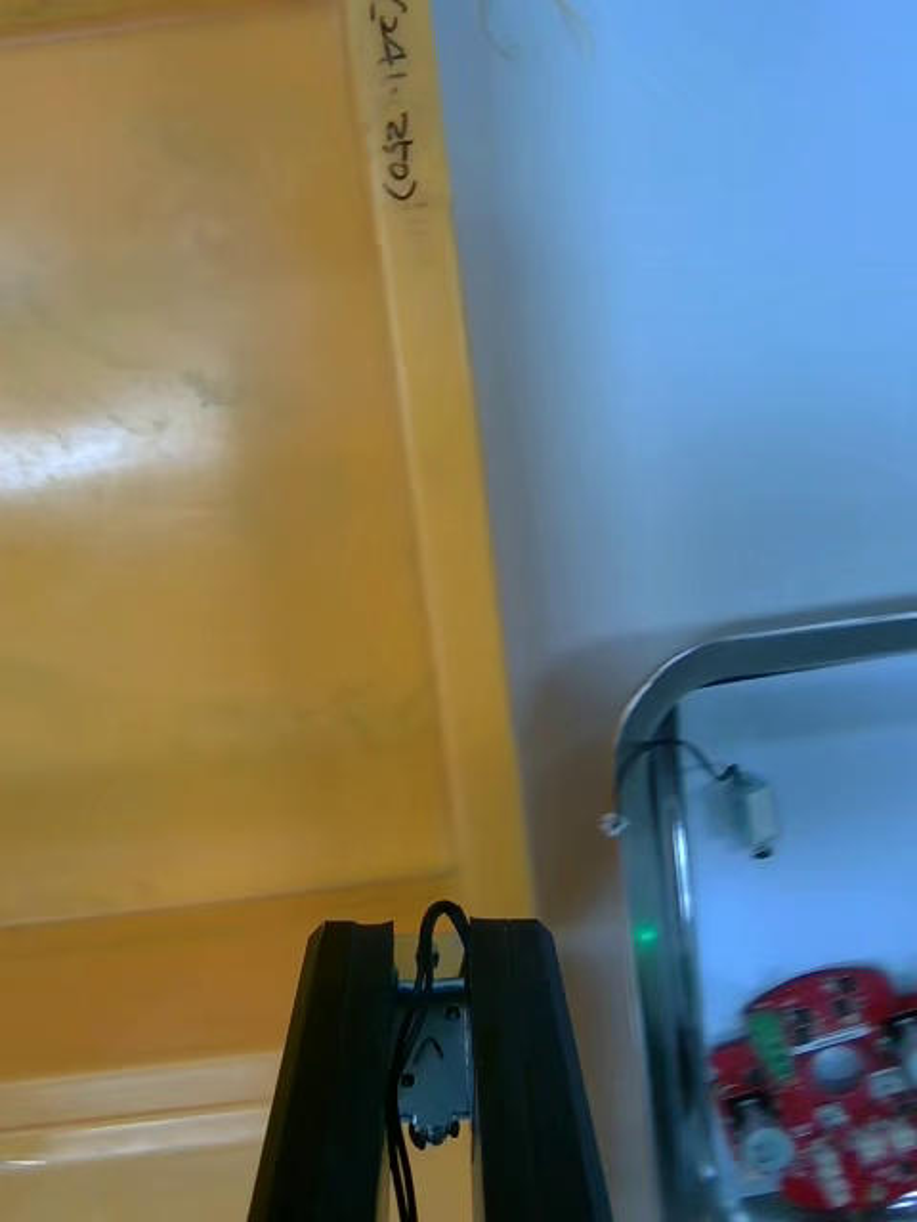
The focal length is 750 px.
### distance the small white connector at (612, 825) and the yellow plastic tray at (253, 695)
11.9 centimetres

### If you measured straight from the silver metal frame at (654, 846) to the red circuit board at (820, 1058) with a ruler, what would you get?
12.2 centimetres

